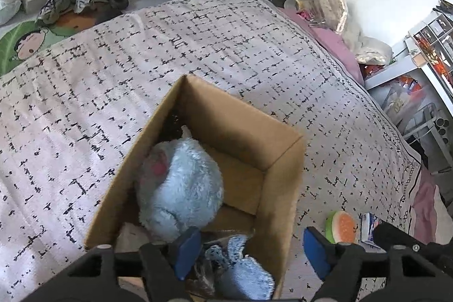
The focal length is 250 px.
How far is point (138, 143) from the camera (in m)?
0.19
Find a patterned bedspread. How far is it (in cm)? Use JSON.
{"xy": [67, 114], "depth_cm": 23.8}
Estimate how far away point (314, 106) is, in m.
0.49
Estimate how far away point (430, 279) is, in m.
0.06
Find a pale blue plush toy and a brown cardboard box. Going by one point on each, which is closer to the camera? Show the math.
Pale blue plush toy: pixel (179, 186), depth: about 20.4 cm
Brown cardboard box: pixel (258, 154), depth: about 31.1 cm
Compare the depths: 20.4 < 31.1
Answer: pale blue plush toy
